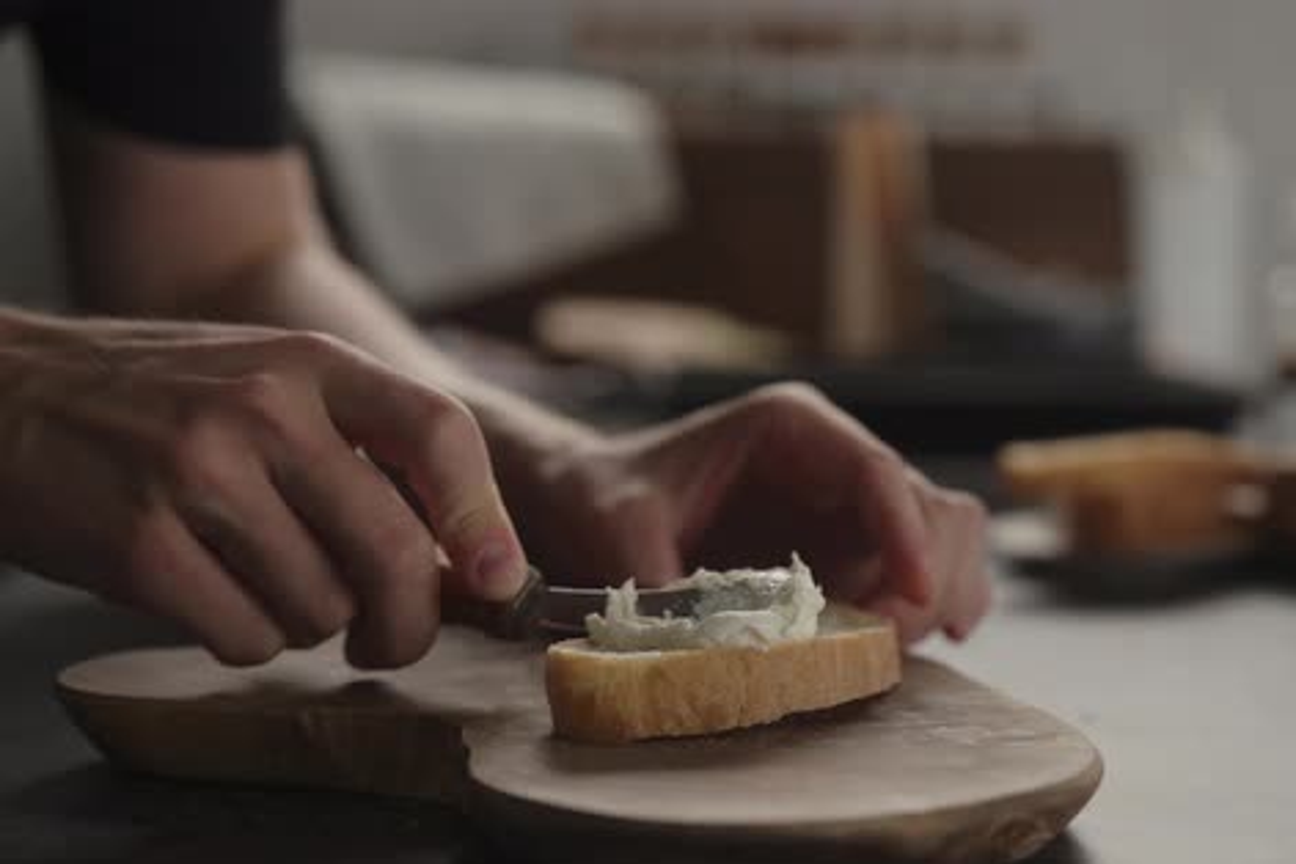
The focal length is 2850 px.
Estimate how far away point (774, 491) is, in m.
0.844
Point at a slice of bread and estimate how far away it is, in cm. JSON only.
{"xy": [716, 681], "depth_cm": 71.8}
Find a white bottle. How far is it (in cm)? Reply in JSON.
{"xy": [1201, 254], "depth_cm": 192.1}
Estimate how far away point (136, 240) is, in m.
1.129
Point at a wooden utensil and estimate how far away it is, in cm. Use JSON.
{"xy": [612, 796], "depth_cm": 66.9}
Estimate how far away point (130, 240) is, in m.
1.130
